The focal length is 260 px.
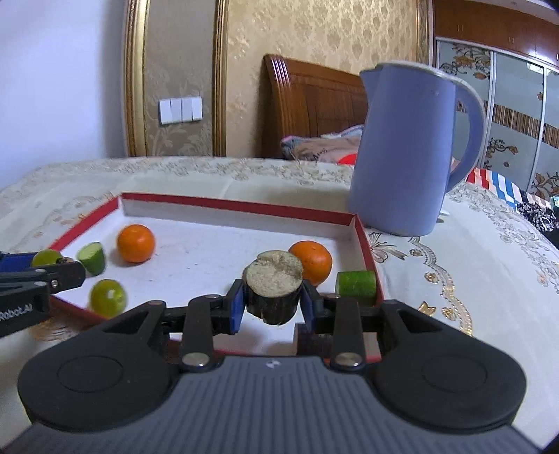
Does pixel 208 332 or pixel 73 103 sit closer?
pixel 208 332

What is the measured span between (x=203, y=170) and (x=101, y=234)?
10.66 inches

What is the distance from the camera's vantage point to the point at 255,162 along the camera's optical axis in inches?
22.59

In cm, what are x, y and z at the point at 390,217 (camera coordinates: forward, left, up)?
(32.7, -15.9, 0.5)

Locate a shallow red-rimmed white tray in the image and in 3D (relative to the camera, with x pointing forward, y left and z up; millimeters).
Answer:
[241,207], at (309, 37, 16)

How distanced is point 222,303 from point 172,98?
96.0cm

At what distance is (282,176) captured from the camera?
0.50 metres

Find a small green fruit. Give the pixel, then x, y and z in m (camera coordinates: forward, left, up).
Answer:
(107, 298), at (0.168, 0.130, -0.061)

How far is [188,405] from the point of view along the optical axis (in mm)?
40

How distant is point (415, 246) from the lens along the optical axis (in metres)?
0.30

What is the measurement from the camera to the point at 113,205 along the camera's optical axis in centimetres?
30.4

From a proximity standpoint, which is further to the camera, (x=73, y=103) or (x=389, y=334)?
(x=73, y=103)

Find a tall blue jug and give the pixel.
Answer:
(409, 150)

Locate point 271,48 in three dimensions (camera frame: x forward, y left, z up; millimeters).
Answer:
(1064, 8, 840)

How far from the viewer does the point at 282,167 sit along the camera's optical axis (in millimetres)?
551

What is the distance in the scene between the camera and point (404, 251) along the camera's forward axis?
290 mm

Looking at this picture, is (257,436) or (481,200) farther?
(481,200)

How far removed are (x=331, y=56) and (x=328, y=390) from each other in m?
1.68

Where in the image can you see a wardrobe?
(507, 105)

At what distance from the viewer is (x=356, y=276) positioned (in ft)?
0.65

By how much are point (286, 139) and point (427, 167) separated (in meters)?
0.89
